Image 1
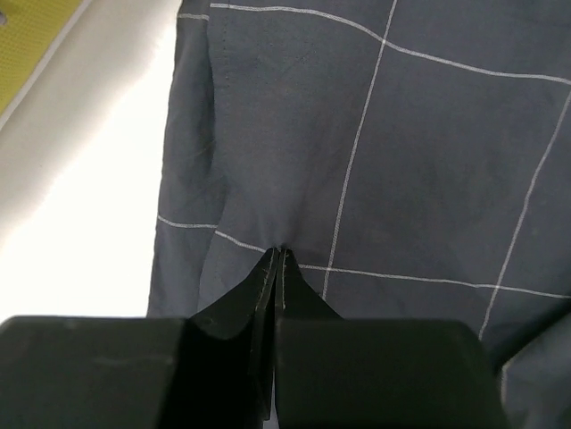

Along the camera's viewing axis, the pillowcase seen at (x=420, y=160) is 157 millimetres out.
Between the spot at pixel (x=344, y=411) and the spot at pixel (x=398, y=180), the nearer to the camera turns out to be the spot at pixel (x=344, y=411).
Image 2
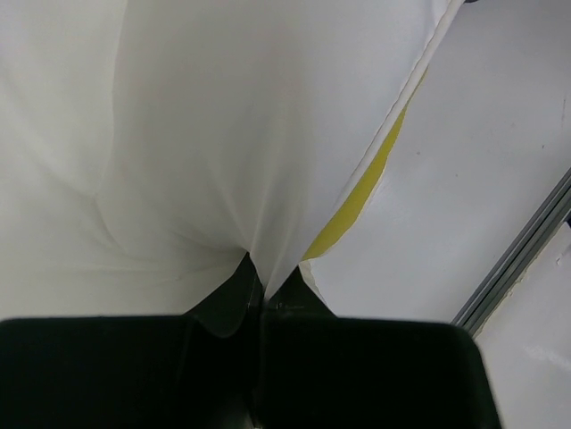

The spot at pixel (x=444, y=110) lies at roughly 388 millimetres from the camera.
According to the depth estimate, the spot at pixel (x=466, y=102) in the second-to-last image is 152 millimetres from the camera.
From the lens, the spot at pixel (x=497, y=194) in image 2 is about 434 millimetres away.
